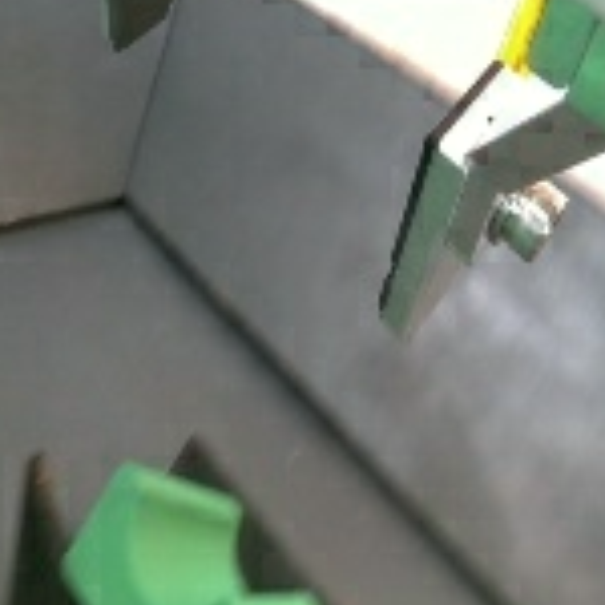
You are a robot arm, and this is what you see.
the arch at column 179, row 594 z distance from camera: 21.5cm
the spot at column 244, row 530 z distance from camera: 30.2cm
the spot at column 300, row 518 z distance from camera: 36.8cm
